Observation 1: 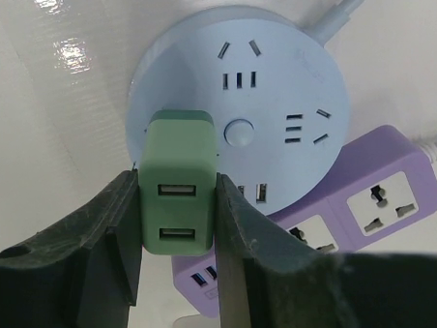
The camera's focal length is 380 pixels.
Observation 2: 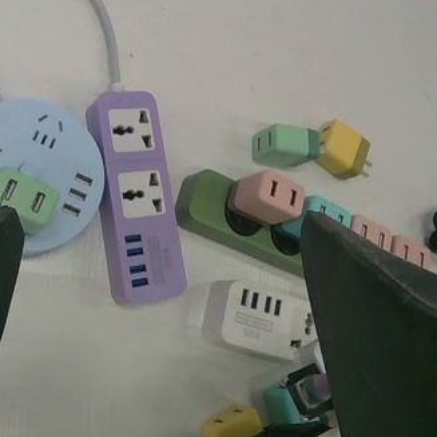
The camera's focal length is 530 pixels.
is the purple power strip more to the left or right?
left
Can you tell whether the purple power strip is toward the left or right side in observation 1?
right
